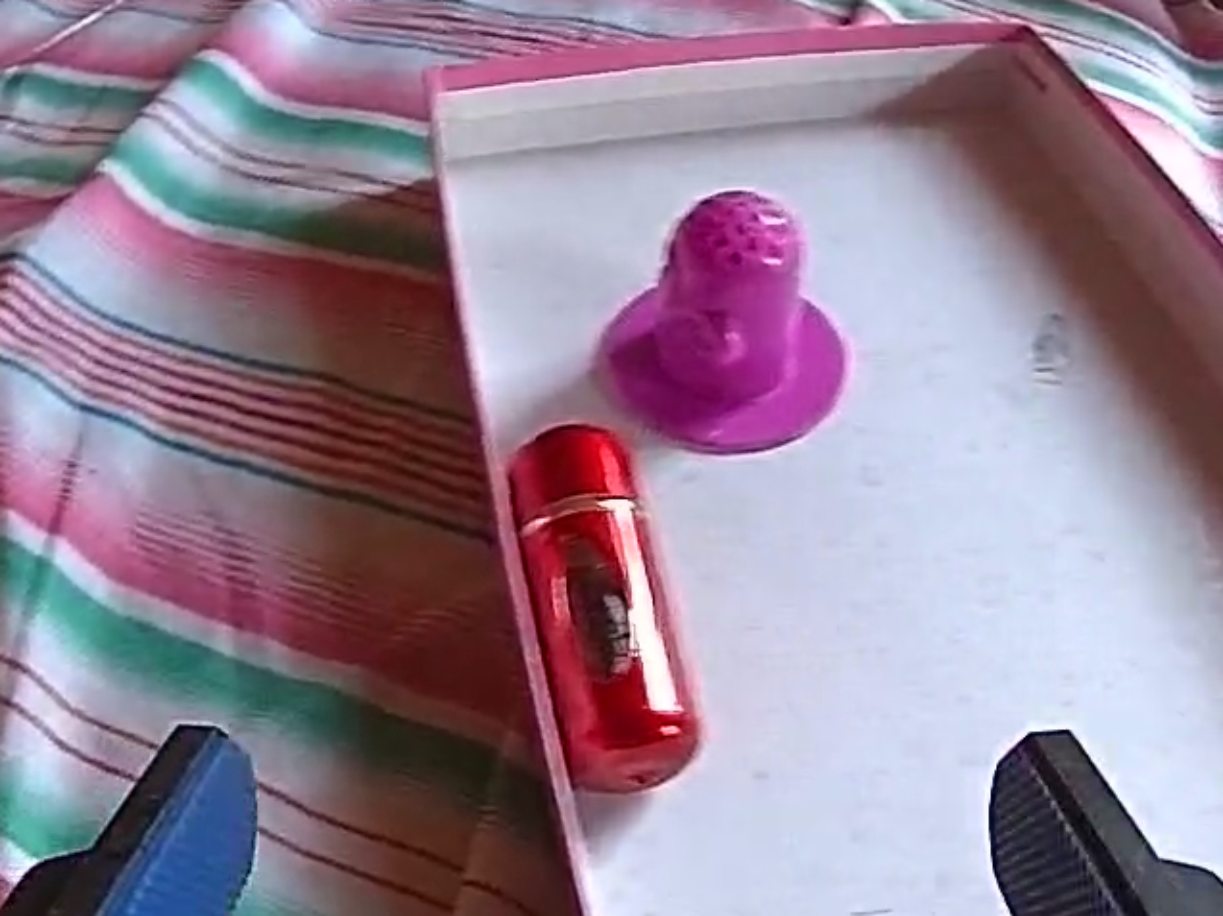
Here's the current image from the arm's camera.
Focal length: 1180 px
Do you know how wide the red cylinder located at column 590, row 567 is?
0.024 m

